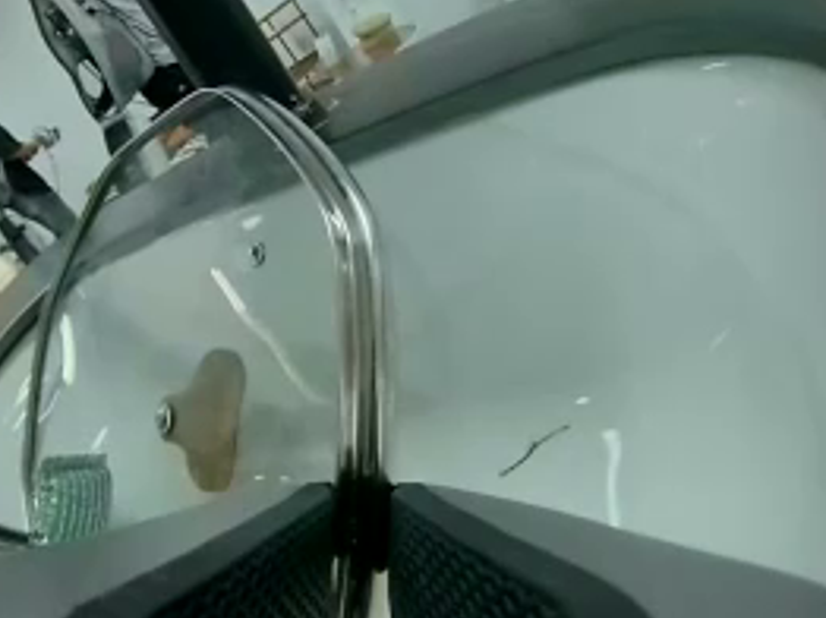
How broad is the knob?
about 0.039 m
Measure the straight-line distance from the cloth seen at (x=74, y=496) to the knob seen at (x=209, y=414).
about 0.077 m
